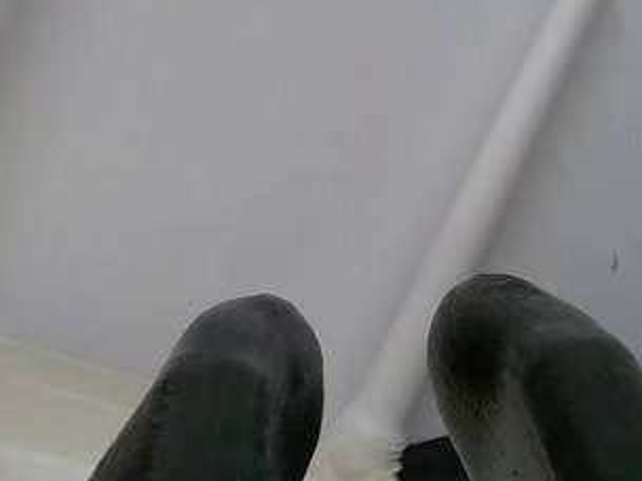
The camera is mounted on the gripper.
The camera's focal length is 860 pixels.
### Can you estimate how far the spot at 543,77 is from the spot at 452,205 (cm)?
About 10.0 cm.

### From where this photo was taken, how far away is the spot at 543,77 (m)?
I'd estimate 0.550 m.

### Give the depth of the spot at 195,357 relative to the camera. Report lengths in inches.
About 3.1 in from the camera.

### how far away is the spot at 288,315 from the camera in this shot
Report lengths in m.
0.094 m or so.

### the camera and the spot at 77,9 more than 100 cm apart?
No

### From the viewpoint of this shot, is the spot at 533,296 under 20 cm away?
Yes

